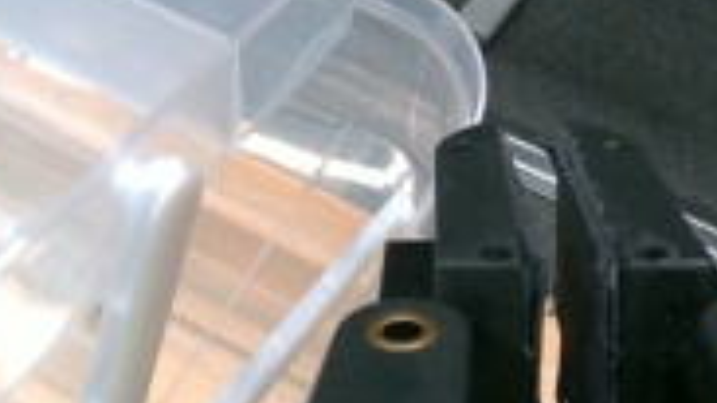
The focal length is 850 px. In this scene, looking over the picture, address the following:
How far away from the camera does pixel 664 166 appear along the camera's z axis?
1.26 metres

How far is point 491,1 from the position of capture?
1400 millimetres

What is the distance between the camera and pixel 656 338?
78 mm

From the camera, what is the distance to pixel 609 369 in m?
0.08

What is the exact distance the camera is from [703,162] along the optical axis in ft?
4.18

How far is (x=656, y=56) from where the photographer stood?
140.5 cm
